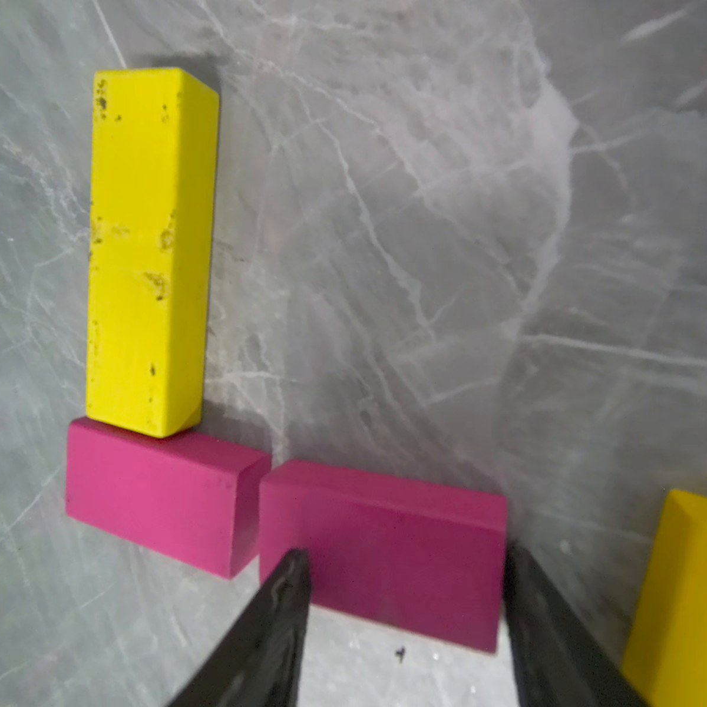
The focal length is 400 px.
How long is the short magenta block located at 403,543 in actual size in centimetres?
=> 5.7 cm
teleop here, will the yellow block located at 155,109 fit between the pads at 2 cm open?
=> no
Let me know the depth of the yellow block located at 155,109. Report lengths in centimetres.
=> 9.9 cm
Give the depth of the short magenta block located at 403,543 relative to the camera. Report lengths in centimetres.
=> 8.8 cm
